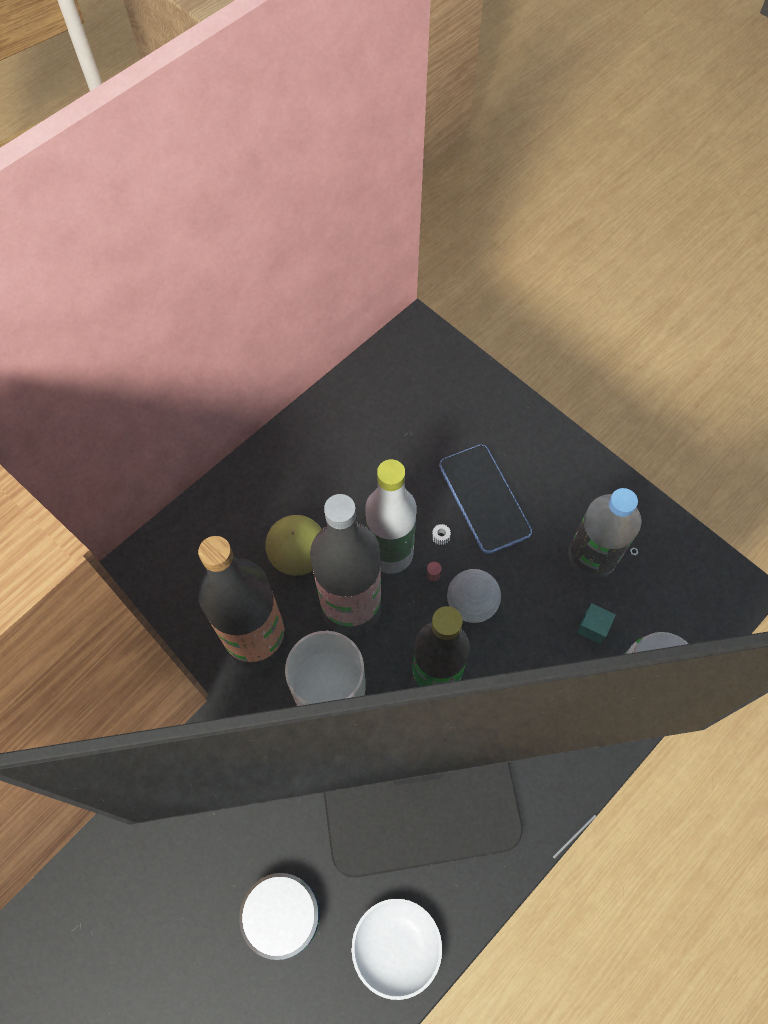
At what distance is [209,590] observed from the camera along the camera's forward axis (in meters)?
0.89

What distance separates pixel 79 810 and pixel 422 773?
15.30 inches

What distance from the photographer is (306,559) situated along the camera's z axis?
1.08 metres

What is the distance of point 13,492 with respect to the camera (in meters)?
0.66

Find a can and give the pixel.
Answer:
[279, 916]

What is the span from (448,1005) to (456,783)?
703 mm

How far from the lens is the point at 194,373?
3.420 feet

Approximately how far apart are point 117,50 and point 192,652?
2084mm

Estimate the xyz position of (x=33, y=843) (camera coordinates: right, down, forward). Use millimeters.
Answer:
(-369, 349, 922)

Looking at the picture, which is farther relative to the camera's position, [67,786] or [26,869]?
[26,869]

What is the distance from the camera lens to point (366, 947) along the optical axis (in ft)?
3.12

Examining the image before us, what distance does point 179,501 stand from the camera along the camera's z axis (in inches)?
46.55

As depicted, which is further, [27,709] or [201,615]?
[201,615]

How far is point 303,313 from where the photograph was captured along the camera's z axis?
113.3cm

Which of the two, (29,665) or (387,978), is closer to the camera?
(29,665)

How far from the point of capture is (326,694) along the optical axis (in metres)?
1.07

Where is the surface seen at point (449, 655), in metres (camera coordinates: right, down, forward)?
(0.069, 0.151, 0.920)

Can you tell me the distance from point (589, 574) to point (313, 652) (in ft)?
1.20
